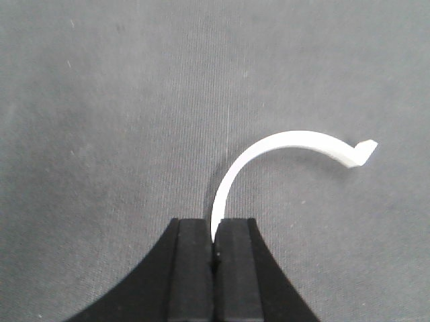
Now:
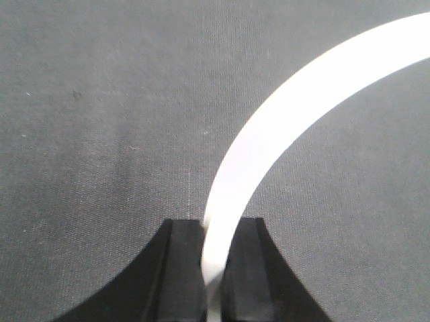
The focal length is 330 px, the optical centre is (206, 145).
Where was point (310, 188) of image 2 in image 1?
[345, 134]
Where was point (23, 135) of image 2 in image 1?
[68, 62]
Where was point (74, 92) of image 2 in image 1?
[117, 25]
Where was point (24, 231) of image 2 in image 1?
[72, 153]
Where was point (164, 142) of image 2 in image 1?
[205, 80]
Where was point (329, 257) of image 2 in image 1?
[360, 199]
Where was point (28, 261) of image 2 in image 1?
[77, 181]
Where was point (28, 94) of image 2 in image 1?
[72, 23]
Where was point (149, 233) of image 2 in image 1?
[189, 164]
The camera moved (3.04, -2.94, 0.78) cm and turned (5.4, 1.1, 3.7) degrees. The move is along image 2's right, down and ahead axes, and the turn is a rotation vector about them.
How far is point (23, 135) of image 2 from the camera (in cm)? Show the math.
In image 1: (68, 62)
Lens distortion: small
With the camera's turn undone = (68, 62) rotated by (-5.4, -1.1, -3.7) degrees = (59, 103)
Disparity in x = 59 − 23 = 36 px
Pixels from centre = 59 − 206 = -147 px
Depth = (focal length × move right − pixels from centre × move ahead) / disparity = (330 × 3.04 − (-147) × 0.78) / 36 = (1003.2 − (-114.66)) / 36 = 1117.86 / 36 = 31.1 cm
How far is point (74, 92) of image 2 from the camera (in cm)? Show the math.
In image 1: (117, 25)
Lens distortion: small
With the camera's turn undone = (117, 25) rotated by (-5.4, -1.1, -3.7) degrees = (106, 65)
Disparity in x = 106 − 74 = 32 px
Pixels from centre = 106 − 206 = -100 px
Depth = (focal length × move right − pixels from centre × move ahead) / disparity = (330 × 3.04 − (-100) × 0.78) / 32 = (1003.2 − (-78)) / 32 = 1081.2 / 32 = 33.8 cm
